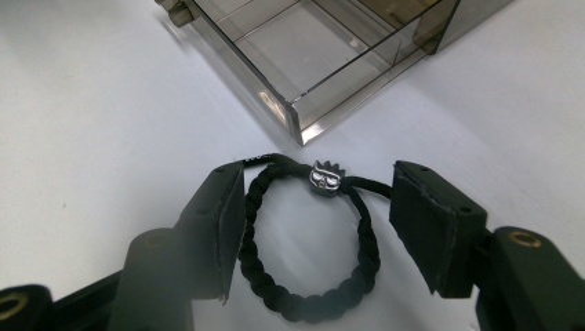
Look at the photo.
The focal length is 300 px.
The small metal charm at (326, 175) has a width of 14 mm.
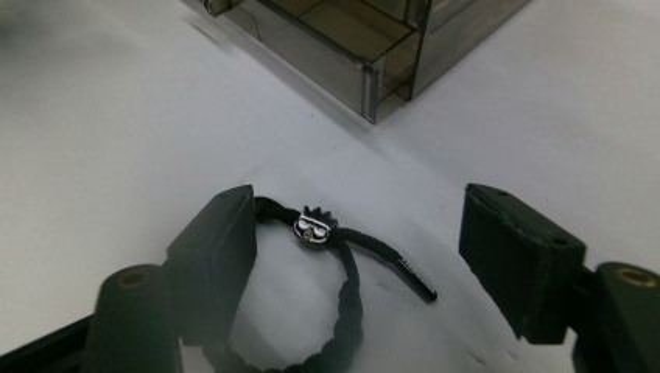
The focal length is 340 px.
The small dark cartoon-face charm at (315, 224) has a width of 13 mm.
